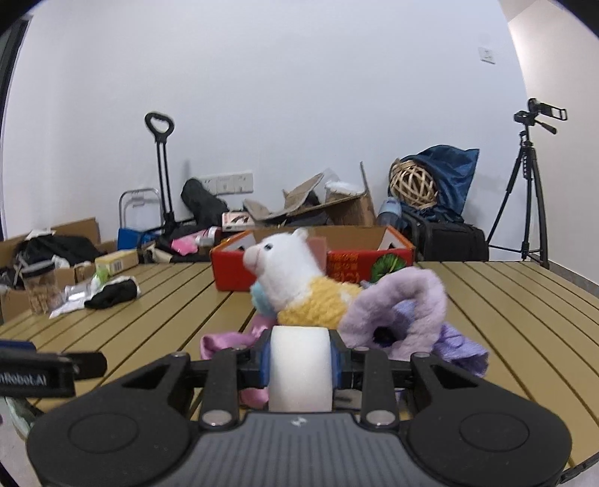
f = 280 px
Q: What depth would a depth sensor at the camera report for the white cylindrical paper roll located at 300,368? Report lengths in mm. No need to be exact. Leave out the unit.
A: 111
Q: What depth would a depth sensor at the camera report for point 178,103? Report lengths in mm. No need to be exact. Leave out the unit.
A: 1112
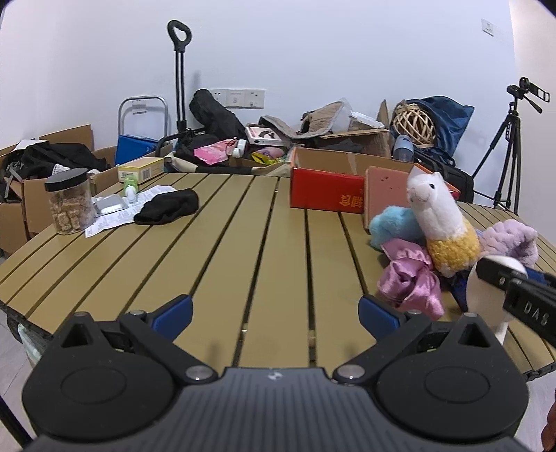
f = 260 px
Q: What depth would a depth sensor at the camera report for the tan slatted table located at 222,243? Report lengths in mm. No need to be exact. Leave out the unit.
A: 349
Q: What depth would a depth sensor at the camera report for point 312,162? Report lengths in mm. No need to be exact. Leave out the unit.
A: 653
